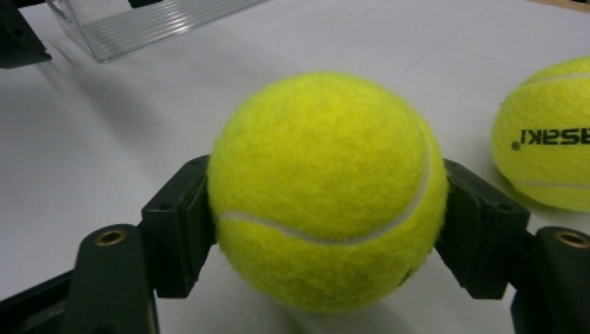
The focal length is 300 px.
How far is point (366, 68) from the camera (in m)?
0.237
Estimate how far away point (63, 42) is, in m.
0.281
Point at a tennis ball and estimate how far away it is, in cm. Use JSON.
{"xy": [541, 125], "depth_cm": 11.8}
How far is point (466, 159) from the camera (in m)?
0.169
